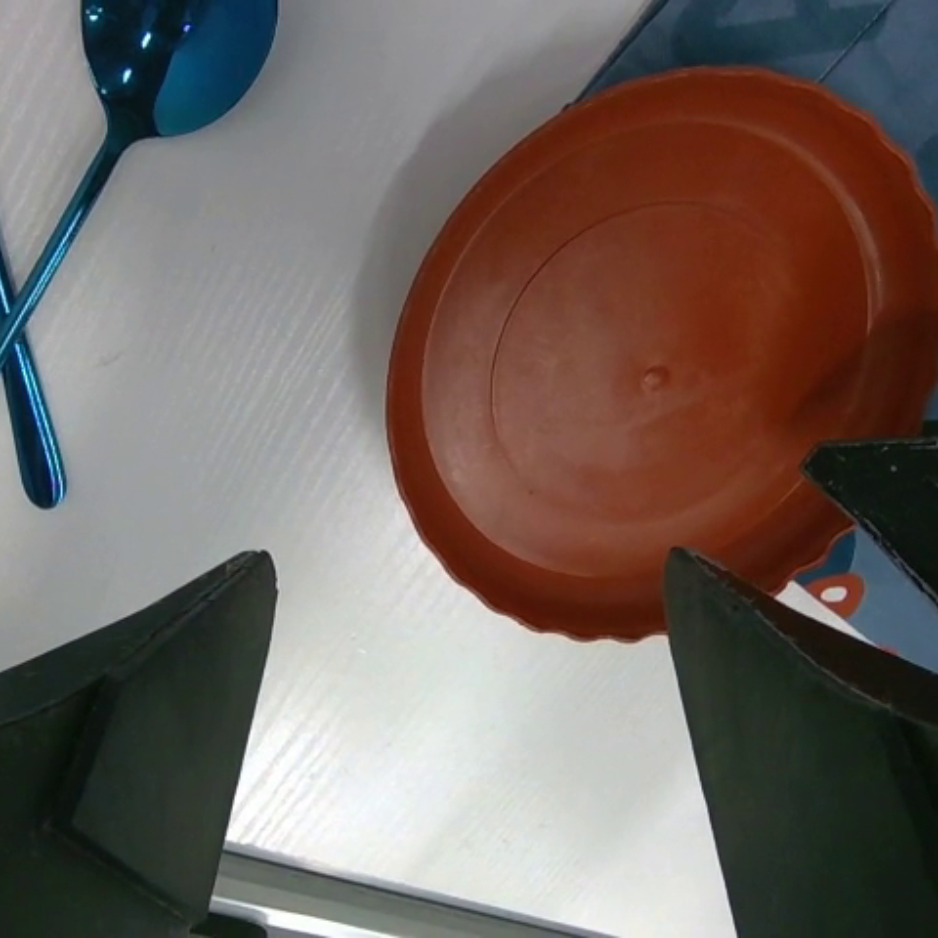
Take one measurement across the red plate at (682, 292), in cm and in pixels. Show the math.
Actual span: about 17.5 cm
Opposite edges: (485, 599), (841, 104)
Span in the image = sqrt((841 - 485)^2 + (599 - 104)^2) = 610 px
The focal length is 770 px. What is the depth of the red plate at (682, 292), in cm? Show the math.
Distance from the camera = focal length * actual span / span in the image = 770 * 17.5 / 610 = 22.1 cm
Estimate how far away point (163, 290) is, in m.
0.204
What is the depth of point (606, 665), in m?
0.295
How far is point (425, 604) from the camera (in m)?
0.266
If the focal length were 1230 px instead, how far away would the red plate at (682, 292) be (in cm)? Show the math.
Distance from the camera = focal length * actual span / span in the image = 1230 * 17.5 / 610 = 35.3 cm
